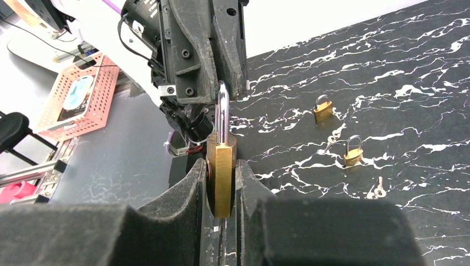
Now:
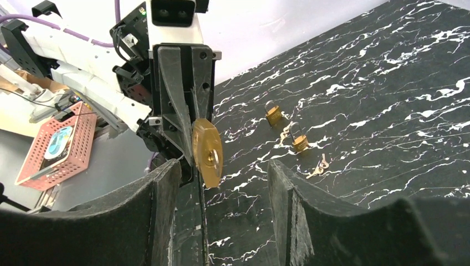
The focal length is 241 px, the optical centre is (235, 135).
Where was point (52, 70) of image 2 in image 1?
[68, 22]
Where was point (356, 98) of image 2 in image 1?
[436, 111]
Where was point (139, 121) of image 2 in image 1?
[162, 98]
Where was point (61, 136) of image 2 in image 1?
[81, 85]
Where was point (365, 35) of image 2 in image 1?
[463, 21]
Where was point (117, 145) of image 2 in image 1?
[137, 106]
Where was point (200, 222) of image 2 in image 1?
[218, 223]
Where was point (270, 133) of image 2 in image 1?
[314, 133]
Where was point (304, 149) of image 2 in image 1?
[356, 164]
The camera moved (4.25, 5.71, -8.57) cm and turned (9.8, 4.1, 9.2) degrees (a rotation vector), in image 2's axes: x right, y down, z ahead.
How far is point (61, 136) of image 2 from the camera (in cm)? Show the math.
Same point in image 1: (81, 85)
Lens distortion: small
Without the rotation = (81, 85) rotated by (-9.8, -4.1, -9.2) degrees = (55, 153)
Parallax in y = 153 − 136 = 17 px
Pixels from centre = 153 − 135 = 18 px
Depth = (focal length × move down − pixels from centre × move ahead) ÷ parallax = (241 × 5.71 − 18 × (-8.57)) ÷ 17 = (1376.11 − (-154.26)) ÷ 17 = 1530.37 ÷ 17 = 90.0 cm
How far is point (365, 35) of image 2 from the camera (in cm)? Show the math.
Same point in image 1: (463, 21)
Lens distortion: small
Without the rotation = (463, 21) rotated by (-9.8, -4.1, -9.2) degrees = (403, 44)
Parallax in x = 403 − 365 = 38 px
Pixels from centre = 403 − 235 = 168 px
Depth = (focal length × move right − pixels from centre × move ahead) ÷ parallax = (241 × 4.25 − 168 × (-8.57)) ÷ 38 = (1024.25 − (-1439.76)) ÷ 38 = 2464.01 ÷ 38 = 64.8 cm
